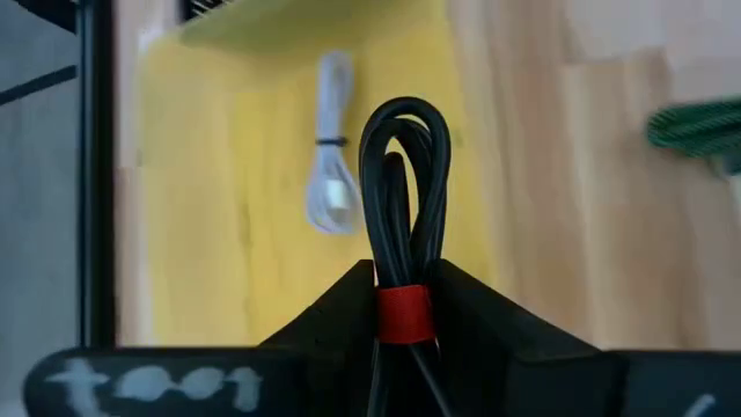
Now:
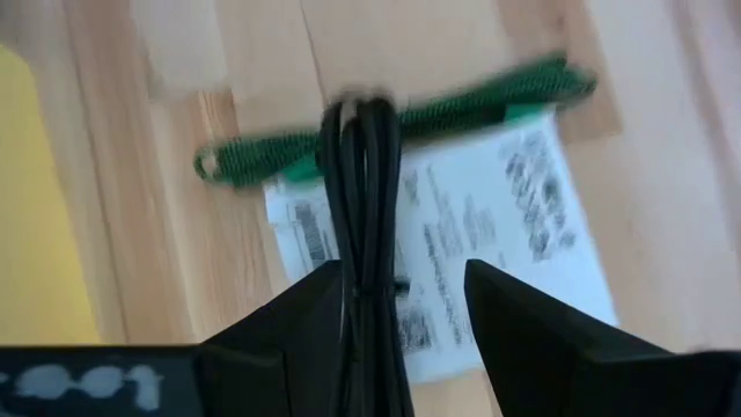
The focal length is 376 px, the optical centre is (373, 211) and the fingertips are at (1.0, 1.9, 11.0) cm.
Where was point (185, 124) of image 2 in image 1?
[605, 87]
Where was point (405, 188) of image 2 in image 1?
out of view
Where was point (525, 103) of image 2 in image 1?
out of view
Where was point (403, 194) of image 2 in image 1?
out of view
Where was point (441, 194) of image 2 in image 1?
out of view
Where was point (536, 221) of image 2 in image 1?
out of view
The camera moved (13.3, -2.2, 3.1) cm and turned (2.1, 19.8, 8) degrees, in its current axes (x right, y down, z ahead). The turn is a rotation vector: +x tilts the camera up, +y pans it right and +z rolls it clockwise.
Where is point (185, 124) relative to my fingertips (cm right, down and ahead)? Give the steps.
Same point in image 1: (605, 87)
Lens distortion: small
Corrected for the turn = (605, 87) rotated by (-2.1, -19.8, -8) degrees = (436, 98)
Parallax in x = 436 - 185 = 251 px
Pixels from centre = 436 - 373 = 63 px
Depth = (focal length · move right - pixels from centre · move ahead) / parallax = (376 · 13.3 - 63 · 3.1) / 251 = (5000.8 - 195.3) / 251 = 4805.5 / 251 = 19.1 cm
Right of the camera = (x - centre x) · depth / focal length = (185 - 373) · 19.1 / 376 = -9.6 cm
Down from the camera = (y - centre y) · depth / focal length = (124 - 211) · 19.1 / 376 = -4.4 cm
From the fingertips = (right, down, depth) - fingertips = (-9.6, -4.4, 19.1) - (1.0, 1.9, 11.0) = (-10.6, -6.3, 8.1) cm
Between the fingers? no
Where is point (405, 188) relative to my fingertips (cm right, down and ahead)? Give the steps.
Same point in image 1: out of view, so can't triangulate
Depth by eye ≈ 14.5 cm
Right of the camera = (x - centre x) · depth / focal length = (405 - 373) · 14.5 / 376 = 1.2 cm
Down from the camera = (y - centre y) · depth / focal length = (188 - 211) · 14.5 / 376 = -0.9 cm
From the fingertips = (right, down, depth) - fingertips = (1.2, -0.9, 14.5) - (1.0, 1.9, 11.0) = (0.2, -2.8, 3.5) cm
Between the fingers? no
